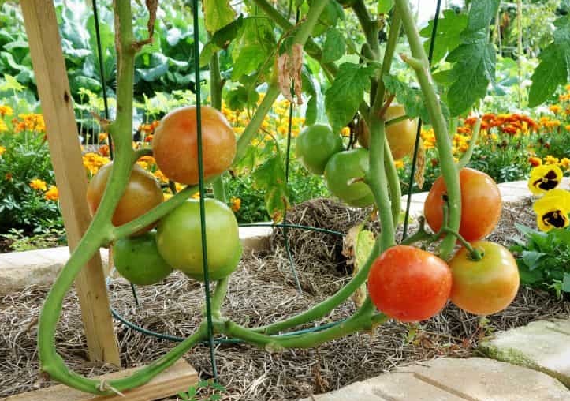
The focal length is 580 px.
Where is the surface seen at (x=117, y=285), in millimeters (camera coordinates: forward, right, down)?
(1612, -466, 236)

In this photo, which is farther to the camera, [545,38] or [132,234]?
[545,38]

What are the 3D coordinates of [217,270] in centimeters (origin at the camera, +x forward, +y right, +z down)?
(89, -10, 11)

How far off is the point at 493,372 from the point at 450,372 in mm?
90

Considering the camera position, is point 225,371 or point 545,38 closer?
point 225,371

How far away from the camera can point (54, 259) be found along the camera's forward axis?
169 cm

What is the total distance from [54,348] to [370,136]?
0.56 meters

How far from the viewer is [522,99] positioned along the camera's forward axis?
508 centimetres

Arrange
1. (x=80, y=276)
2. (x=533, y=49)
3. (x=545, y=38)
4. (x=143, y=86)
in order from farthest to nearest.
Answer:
(x=533, y=49) → (x=545, y=38) → (x=143, y=86) → (x=80, y=276)

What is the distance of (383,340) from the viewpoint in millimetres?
1290

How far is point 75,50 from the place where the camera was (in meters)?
5.19

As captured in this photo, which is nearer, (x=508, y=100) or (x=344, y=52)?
(x=344, y=52)

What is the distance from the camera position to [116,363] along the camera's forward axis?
1.09 m

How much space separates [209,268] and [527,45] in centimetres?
770

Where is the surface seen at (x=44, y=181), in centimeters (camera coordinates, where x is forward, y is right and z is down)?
(252, -105, -8)

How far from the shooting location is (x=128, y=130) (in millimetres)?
815

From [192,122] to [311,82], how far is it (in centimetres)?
41

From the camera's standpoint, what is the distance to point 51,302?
771 mm

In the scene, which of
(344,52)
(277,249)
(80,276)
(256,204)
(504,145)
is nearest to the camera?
(344,52)

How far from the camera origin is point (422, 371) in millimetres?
1122

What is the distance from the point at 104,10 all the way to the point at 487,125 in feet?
14.1

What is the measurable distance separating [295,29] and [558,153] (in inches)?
131

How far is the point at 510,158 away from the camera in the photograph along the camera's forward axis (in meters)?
3.59
